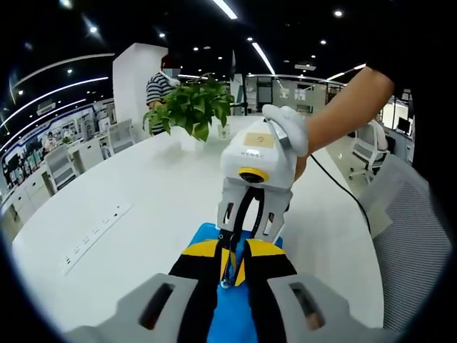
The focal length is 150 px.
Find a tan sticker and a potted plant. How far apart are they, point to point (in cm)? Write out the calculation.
Tan sticker: at (253, 138), depth ≈ 12.6 cm
Potted plant: at (202, 99), depth ≈ 49.0 cm
Gap across the image ≈ 26.1 cm
Depth gap = 49.0 − 12.6 = 36.4 cm
Straight-line distance = √(gap across the image² + depth gap²) = √(26.1² + 36.4²) = 44.8 cm
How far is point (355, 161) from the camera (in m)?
2.217
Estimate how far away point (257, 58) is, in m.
3.942
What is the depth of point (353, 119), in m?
0.170
